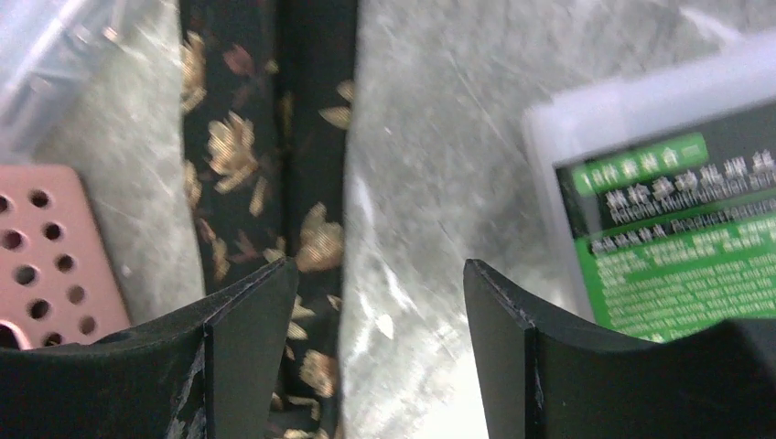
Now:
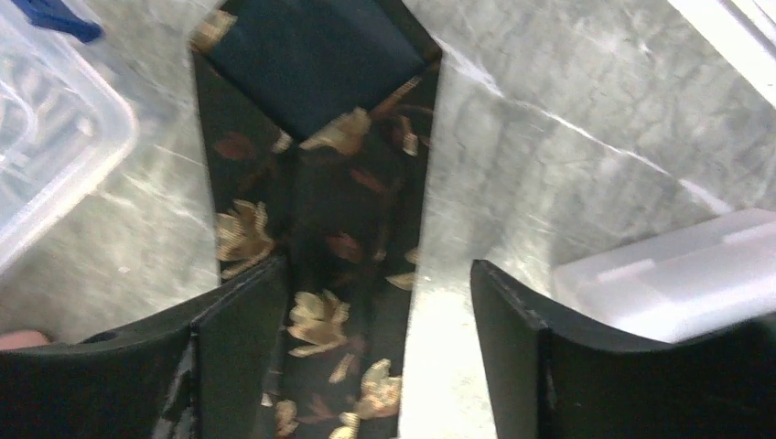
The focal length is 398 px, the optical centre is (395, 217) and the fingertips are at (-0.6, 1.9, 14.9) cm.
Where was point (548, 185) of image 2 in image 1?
[514, 21]
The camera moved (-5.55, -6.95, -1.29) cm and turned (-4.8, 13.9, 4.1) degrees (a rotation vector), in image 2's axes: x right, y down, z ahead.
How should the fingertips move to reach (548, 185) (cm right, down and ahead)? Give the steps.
Match in image 1: (514, 21)
Lens distortion: small
Without the rotation = (514, 21) rotated by (4.8, -13.9, -4.1) degrees = (402, -19)
Shift in y = -19 - 185 = -204 px
Pixels from centre = -19 - 217 = -236 px
Depth = (focal length * move down - pixels from centre * move ahead) / shift = (398 * (-6.95) - (-236) * (-1.29)) / (-204) = (-2766.1 - 304.44) / (-204) = -3070.54 / (-204) = 15.1 cm
Right of the camera = (x - centre x) * depth / focal length = (548 - 395) * 15.1 / 398 = 5.8 cm
Down from the camera = (y - centre y) * depth / focal length = (185 - 217) * 15.1 / 398 = -1.2 cm
Offset = (right, down, depth) - fingertips = (5.8, -1.2, 15.1) - (-0.6, 1.9, 14.9) = (6.4, -3.1, 0.2) cm
Would closing now pinch that exact spot? no
